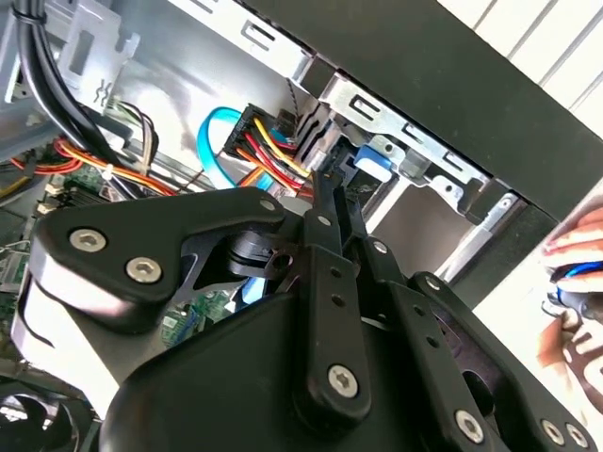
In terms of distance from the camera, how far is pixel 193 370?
0.061 meters

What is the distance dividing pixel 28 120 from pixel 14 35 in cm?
7.2

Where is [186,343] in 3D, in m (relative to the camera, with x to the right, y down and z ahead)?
(-0.020, 0.021, 0.066)

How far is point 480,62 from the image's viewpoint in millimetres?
135

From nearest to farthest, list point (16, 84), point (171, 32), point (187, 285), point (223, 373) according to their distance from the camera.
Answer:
1. point (223, 373)
2. point (187, 285)
3. point (16, 84)
4. point (171, 32)

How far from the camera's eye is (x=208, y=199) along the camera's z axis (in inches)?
3.95

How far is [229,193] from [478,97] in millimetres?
102

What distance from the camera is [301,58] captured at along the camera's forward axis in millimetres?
135

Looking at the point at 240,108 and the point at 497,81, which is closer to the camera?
the point at 497,81

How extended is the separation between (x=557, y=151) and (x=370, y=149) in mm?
76

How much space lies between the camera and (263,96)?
0.987 ft

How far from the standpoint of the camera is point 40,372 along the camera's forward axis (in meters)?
0.372

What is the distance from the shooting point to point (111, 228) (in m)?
0.076

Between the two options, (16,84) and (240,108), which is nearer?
(16,84)

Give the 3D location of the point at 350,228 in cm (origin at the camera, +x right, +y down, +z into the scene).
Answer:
(1.8, 0.2, 13.4)

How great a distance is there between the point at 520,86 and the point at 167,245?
0.139m

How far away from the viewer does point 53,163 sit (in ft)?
0.906

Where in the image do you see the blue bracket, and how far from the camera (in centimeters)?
[372,163], 16.1 centimeters
